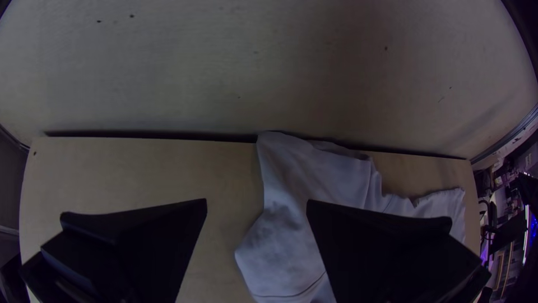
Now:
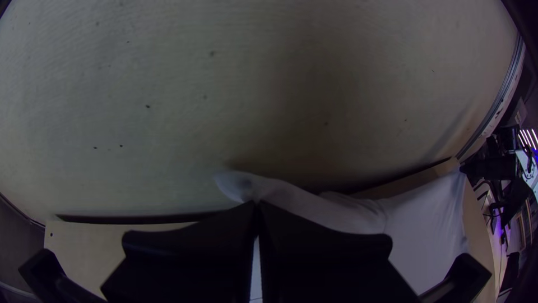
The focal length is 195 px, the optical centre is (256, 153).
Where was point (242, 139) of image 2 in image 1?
[293, 29]
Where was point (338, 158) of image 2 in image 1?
[383, 100]
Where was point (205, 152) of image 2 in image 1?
[241, 37]
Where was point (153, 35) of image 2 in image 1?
out of view
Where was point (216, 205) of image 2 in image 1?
[231, 124]
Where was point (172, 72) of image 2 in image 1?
out of view
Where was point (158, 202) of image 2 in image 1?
[161, 108]
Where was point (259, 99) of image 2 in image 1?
out of view
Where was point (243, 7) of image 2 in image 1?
out of view
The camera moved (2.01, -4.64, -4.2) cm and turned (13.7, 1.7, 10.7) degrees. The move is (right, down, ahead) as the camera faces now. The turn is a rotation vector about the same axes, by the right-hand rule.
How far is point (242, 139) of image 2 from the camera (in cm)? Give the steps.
Match in image 1: (293, 29)
Lens distortion: too large to triangulate
Depth ≈ 17.2 cm
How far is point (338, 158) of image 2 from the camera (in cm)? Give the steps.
Match in image 1: (383, 100)
Lens distortion: too large to triangulate
Depth ≈ 23.5 cm
